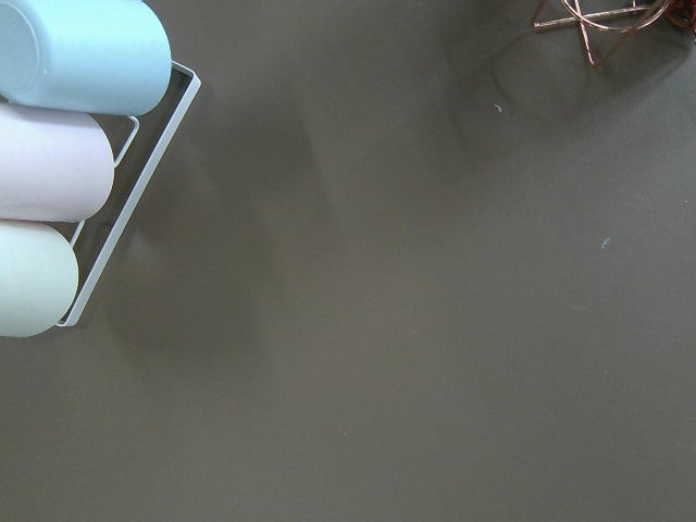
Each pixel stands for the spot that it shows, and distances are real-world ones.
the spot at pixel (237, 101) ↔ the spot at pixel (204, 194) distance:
8.2 cm.
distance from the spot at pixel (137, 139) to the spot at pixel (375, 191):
19.8 cm.
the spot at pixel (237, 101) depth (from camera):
41.8 cm.
